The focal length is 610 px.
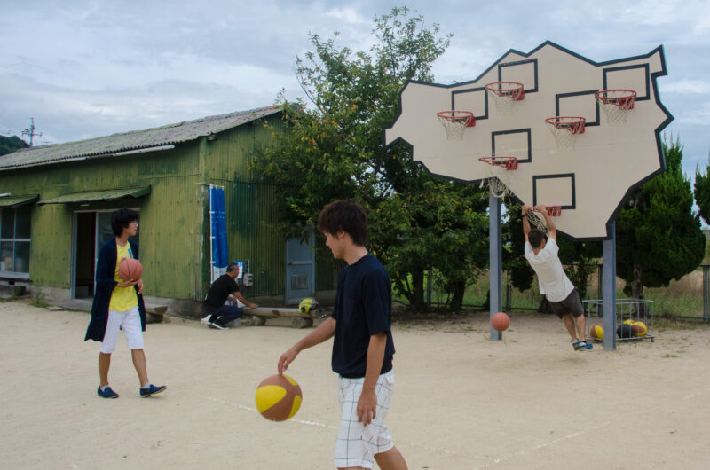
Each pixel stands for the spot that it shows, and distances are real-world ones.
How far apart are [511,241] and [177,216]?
720cm

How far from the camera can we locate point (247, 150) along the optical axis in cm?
1338

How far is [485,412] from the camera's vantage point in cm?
564

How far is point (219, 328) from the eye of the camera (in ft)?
37.9

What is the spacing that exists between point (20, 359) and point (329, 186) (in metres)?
6.31

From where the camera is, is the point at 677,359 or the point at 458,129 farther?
the point at 458,129

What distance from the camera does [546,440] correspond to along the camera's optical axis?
4781 millimetres

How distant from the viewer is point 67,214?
50.7 ft

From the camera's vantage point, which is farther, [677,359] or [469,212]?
[469,212]

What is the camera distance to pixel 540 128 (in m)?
9.34

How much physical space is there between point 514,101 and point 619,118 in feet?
5.32

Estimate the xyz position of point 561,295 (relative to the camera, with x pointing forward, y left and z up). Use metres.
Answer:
(7.96, -2.71, -0.80)

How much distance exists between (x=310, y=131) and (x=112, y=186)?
5.39 meters

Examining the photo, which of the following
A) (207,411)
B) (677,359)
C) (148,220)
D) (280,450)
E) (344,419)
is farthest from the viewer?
(148,220)

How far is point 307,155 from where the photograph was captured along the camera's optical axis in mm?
12141

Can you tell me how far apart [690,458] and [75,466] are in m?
4.36

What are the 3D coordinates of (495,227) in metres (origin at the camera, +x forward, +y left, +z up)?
(10.09, -2.34, 0.13)

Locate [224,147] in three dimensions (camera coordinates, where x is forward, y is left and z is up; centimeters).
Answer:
(1290, 277, 186)

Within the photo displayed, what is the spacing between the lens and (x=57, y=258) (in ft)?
51.1

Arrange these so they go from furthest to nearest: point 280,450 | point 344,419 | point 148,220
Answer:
point 148,220
point 280,450
point 344,419

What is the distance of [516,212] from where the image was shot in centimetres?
1254

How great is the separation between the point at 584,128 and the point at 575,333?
304 cm

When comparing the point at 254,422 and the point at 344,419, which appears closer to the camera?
the point at 344,419
